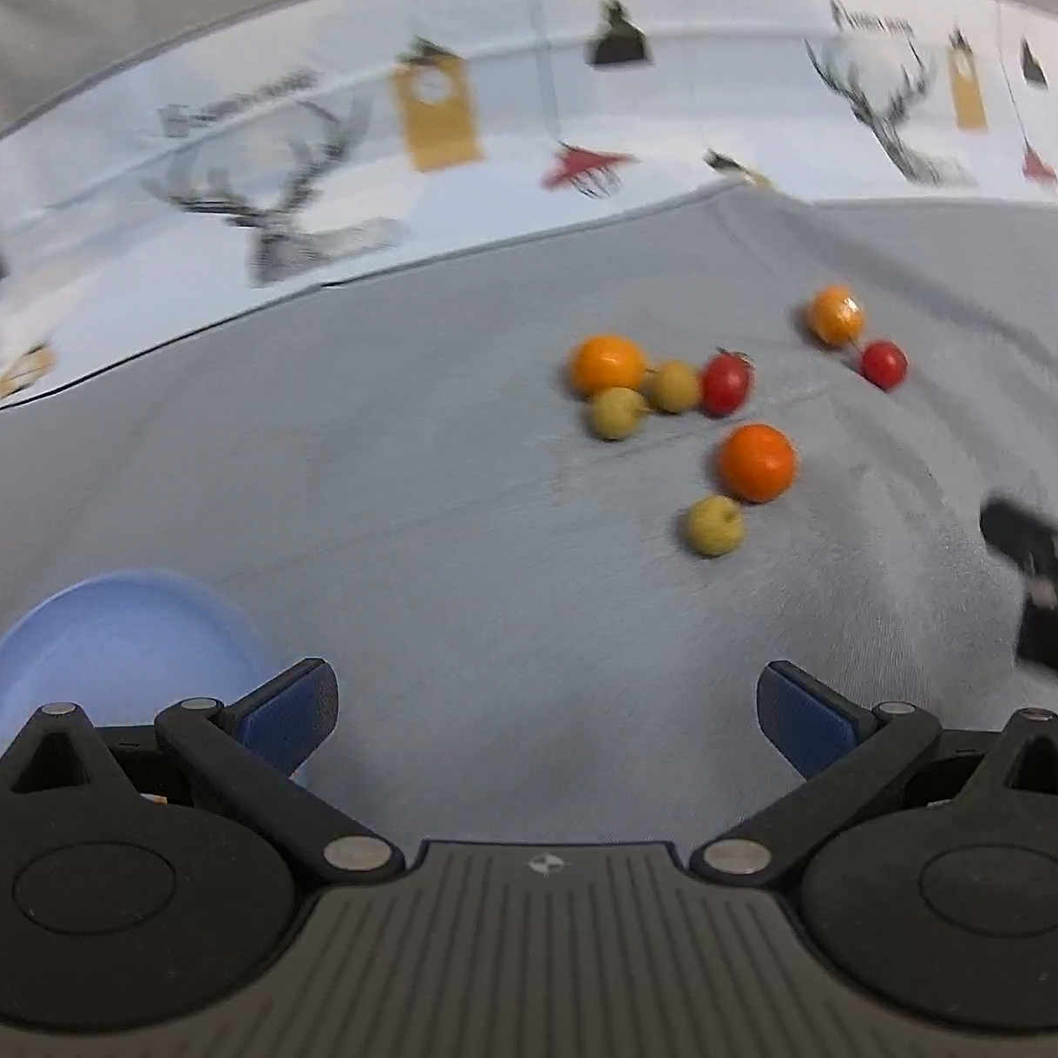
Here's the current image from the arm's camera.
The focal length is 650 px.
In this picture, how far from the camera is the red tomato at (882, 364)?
33.9 cm.

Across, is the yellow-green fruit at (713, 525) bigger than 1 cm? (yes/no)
Yes

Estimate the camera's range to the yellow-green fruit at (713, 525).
That's 27.9 cm.

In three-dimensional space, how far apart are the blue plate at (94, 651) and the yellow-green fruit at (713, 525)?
I'd say 29.6 cm.

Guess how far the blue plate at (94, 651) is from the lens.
I'd say 24.6 cm.

